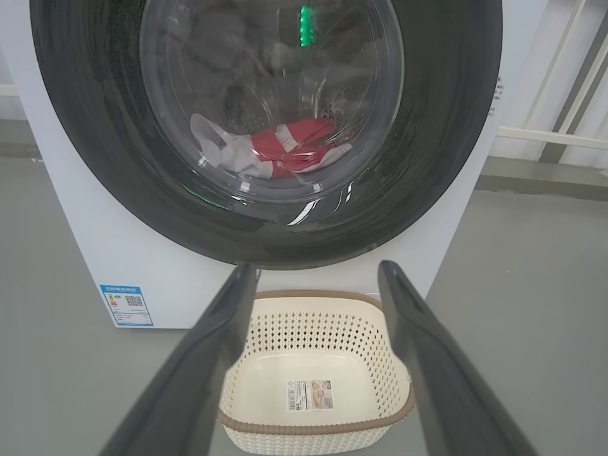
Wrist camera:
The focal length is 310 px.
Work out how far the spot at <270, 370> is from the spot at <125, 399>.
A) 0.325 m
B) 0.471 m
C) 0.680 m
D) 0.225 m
D) 0.225 m
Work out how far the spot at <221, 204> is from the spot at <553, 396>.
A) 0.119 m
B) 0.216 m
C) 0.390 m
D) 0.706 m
D) 0.706 m
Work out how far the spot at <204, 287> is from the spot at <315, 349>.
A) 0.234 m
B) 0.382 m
A) 0.234 m
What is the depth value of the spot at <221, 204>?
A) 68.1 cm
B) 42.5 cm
B) 42.5 cm
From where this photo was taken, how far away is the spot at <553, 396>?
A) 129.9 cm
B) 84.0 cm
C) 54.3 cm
C) 54.3 cm
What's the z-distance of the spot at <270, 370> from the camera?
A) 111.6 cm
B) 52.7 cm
B) 52.7 cm
